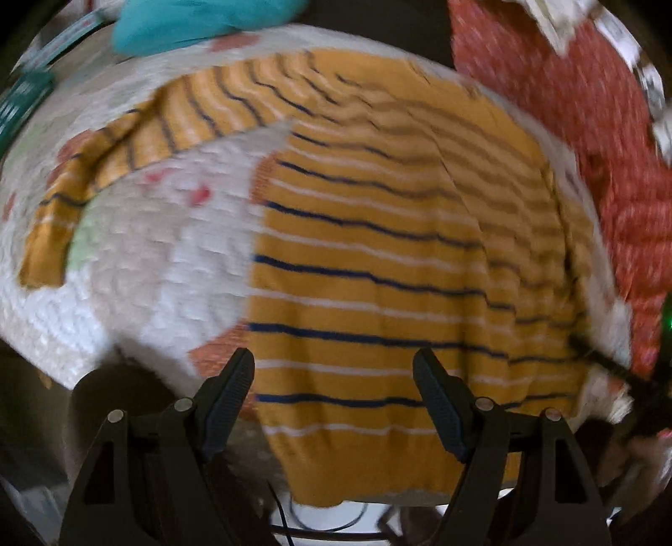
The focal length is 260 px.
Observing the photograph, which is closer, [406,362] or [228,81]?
[406,362]

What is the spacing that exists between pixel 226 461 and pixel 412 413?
5.01 inches

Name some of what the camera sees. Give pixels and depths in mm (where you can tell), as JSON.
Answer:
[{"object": "teal cushion", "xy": [201, 21]}, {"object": "red floral fabric", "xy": [588, 125]}, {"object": "yellow sweater", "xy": [378, 269], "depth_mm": 169}, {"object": "white quilt", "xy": [159, 269], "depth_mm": 149}]

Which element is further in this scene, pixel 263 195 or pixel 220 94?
pixel 220 94

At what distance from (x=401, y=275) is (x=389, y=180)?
79mm

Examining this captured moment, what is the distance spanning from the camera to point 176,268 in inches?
5.95

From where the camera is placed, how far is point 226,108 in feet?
0.692

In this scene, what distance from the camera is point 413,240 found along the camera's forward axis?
0.179m

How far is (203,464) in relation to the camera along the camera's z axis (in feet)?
0.158

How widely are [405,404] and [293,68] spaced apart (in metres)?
0.397

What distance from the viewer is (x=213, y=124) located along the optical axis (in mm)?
199

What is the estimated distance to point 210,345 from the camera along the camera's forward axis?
5.63 inches

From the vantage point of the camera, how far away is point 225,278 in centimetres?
15.5

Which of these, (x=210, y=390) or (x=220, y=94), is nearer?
(x=210, y=390)

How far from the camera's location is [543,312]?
18.2 centimetres

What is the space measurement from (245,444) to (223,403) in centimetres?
9.0

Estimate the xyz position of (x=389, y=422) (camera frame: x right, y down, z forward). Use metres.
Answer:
(0.036, 0.090, 0.145)

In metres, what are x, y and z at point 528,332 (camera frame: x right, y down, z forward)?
(0.170, 0.045, 0.174)
